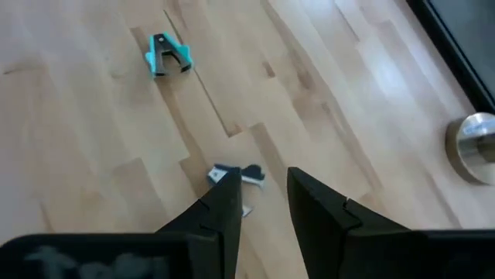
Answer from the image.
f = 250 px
In this wrist-cam shot, should you move up or down to point straight at the teal stapler remover?
up
Is the teal stapler remover right of the gripper or left of it?
left
In gripper-forward terms, how far away is the teal stapler remover from the tips? No need to be exact.
0.19 metres
